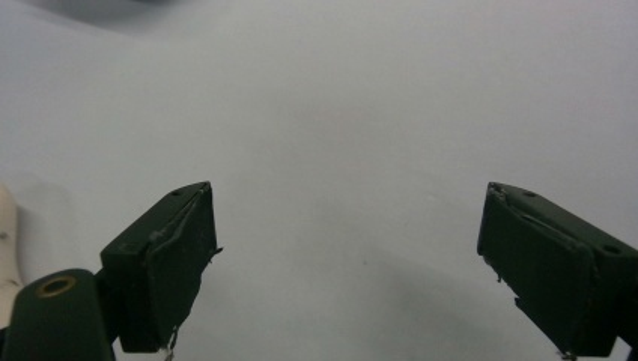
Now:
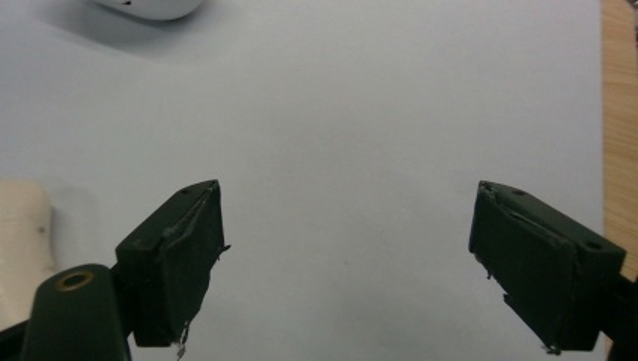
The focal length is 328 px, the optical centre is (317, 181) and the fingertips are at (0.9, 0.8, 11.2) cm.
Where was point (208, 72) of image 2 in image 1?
[198, 48]
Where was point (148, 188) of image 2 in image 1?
[130, 183]
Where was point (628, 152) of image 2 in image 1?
out of view
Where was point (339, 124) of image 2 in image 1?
[344, 105]
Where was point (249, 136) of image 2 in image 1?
[243, 122]
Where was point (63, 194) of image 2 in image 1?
[35, 192]
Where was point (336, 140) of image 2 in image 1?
[341, 125]
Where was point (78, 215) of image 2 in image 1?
[51, 216]
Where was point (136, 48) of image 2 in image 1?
[117, 24]
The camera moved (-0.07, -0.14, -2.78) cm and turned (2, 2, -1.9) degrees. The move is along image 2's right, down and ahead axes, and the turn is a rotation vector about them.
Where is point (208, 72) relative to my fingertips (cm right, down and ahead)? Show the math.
Match in image 1: (198, 48)
Lens distortion: small
Corrected for the turn = (198, 48) rotated by (-2, -2, 1.9) degrees = (191, 55)
Parallax in x = 191 − 208 = -17 px
Pixels from centre = 191 − 317 = -126 px
Depth = (focal length × move right − pixels from centre × move ahead) ÷ parallax = (328 × (-0.07) − (-126) × (-2.78)) ÷ (-17) = (-22.96 − 350.28) ÷ (-17) = -373.24 ÷ (-17) = 22.0 cm
Right of the camera = (x − centre x) × depth ÷ focal length = (208 − 317) × 22.0 ÷ 328 = -7.3 cm
Down from the camera = (y − centre y) × depth ÷ focal length = (72 − 181) × 22.0 ÷ 328 = -7.3 cm
From the fingertips = (right, down, depth) − fingertips = (-7.3, -7.3, 22.0) − (0.9, 0.8, 11.2) = (-8.2, -8.1, 10.8) cm
Between the fingers? no
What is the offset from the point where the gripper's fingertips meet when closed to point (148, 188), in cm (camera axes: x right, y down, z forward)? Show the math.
Match in image 1: (130, 183)
Lens distortion: small
Corrected for the turn = (130, 183) rotated by (-2, -2, 1.9) degrees = (114, 188)
Parallax in x = 114 − 148 = -34 px
Pixels from centre = 114 − 317 = -203 px
Depth = (focal length × move right − pixels from centre × move ahead) ÷ parallax = (328 × (-0.07) − (-203) × (-2.78)) ÷ (-34) = (-22.96 − 564.34) ÷ (-34) = -587.3 ÷ (-34) = 17.3 cm
Right of the camera = (x − centre x) × depth ÷ focal length = (148 − 317) × 17.3 ÷ 328 = -8.9 cm
Down from the camera = (y − centre y) × depth ÷ focal length = (188 − 181) × 17.3 ÷ 328 = 0.4 cm
From the fingertips = (right, down, depth) − fingertips = (-8.9, 0.4, 17.3) − (0.9, 0.8, 11.2) = (-9.8, -0.4, 6.1) cm
Between the fingers? no
